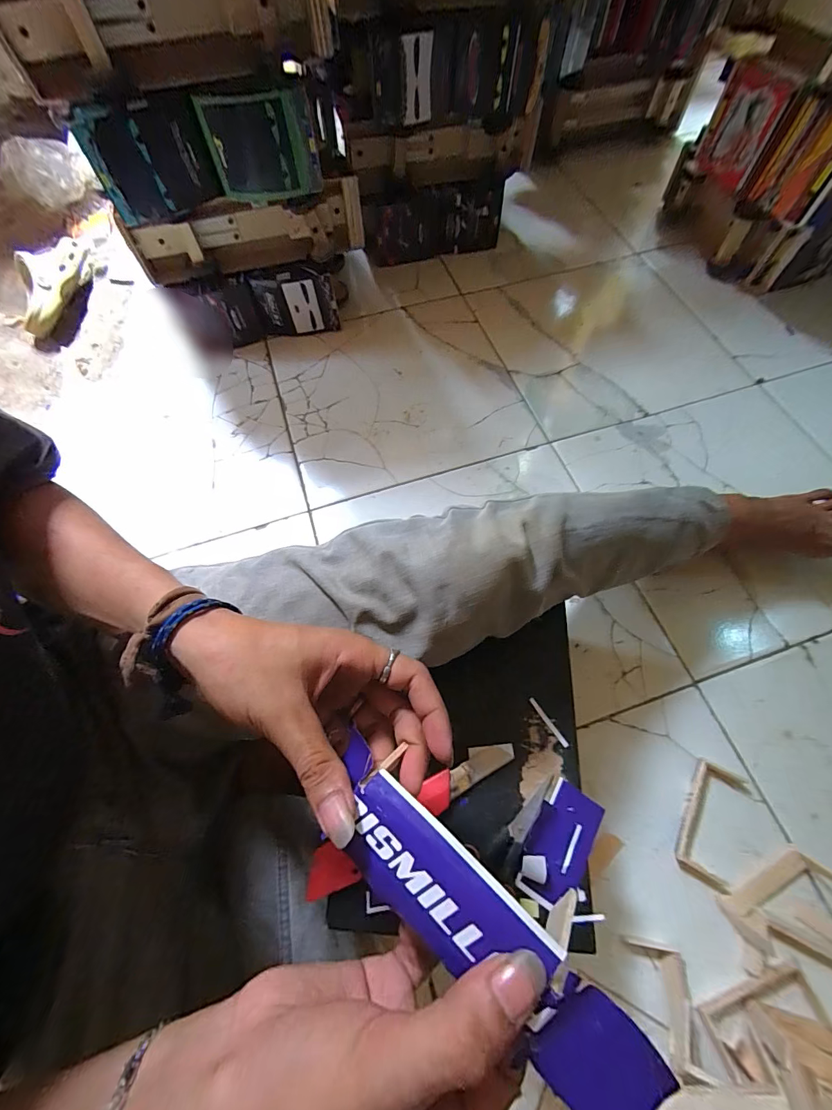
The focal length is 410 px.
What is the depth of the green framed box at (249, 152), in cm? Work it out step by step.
Opposite edges: (192, 96), (320, 192)
Physical size ≈ 21.3 cm
Size in pixels = sqrt((320 - 192)^2 + (192 - 96)^2) = 160 px
Distance from the camera = focal length * physical size / size in pixels = 410 * 21.3 / 160 = 54.6 cm
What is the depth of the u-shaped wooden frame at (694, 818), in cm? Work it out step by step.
Opposite edges: (721, 768), (698, 880)
Physical size ≈ 12.2 cm
Size in pixels = sqrt((721 - 698)^2 + (880 - 768)^2) = 114 px
Distance from the camera = focal length * physical size / size in pixels = 410 * 12.2 / 114 = 43.9 cm
